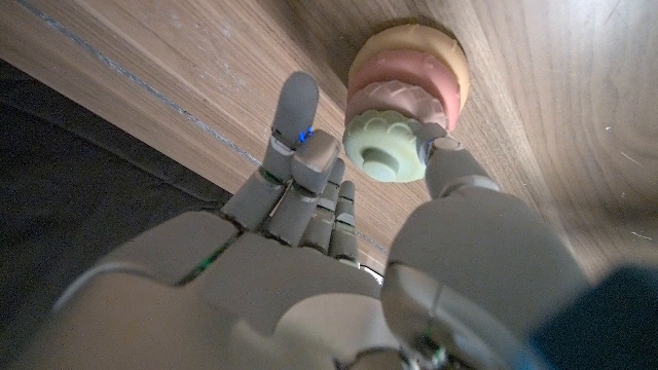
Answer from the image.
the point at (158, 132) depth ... 17 inches
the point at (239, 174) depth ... 19 inches
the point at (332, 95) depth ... 9 inches
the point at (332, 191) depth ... 5 inches
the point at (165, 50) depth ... 10 inches
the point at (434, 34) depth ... 6 inches
